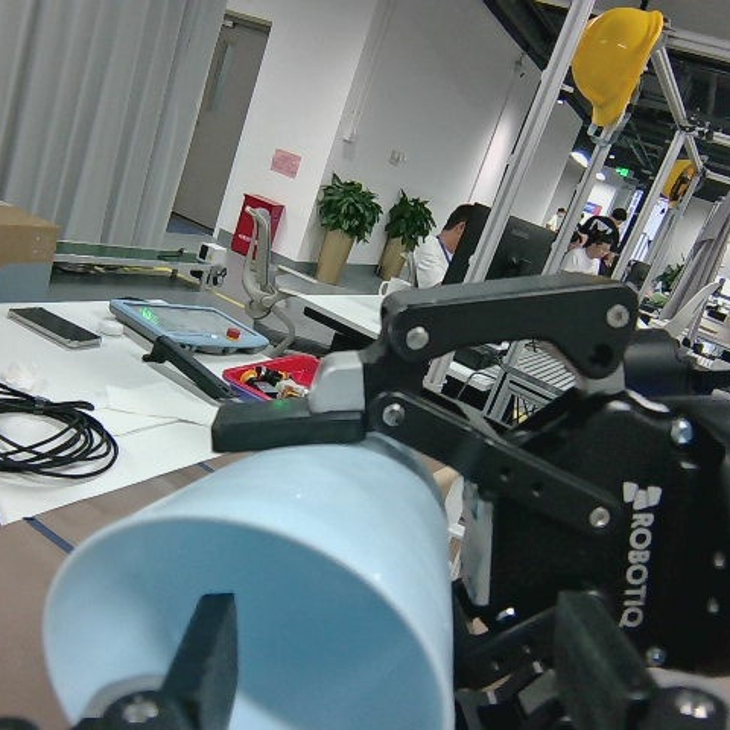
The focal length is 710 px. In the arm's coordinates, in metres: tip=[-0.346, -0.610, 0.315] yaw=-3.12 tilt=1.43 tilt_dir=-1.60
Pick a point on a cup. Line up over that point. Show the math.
Cup: at (326, 540)
Spot straight below the gripper: below the picture
Error right in the picture ~ -0.029 m
Error up in the picture ~ -0.031 m, ignoring height (the point only appears above the landing spot because of the viewpoint)
Picture right, in the arm's axes = (cos(yaw), sin(yaw)) = (cos(-3.12), sin(-3.12)) = (-1.000, -0.022)
Picture up, in the arm's axes = (-sin(yaw), cos(yaw)) = (0.022, -1.000)
Move = error right * picture right + error up * picture up = -0.029 * (-1.000, -0.022) + (-0.031) * (0.022, -1.000) = (0.028, 0.032) m
New position = tip + move = (-0.346, -0.610) + (0.028, 0.032) = (-0.318, -0.578) m
Distance to move = sqrt(0.028**2 + 0.032**2) = 0.043 m
Already lined up (within 0.02 m)? 0.043 >= 0.02, so no
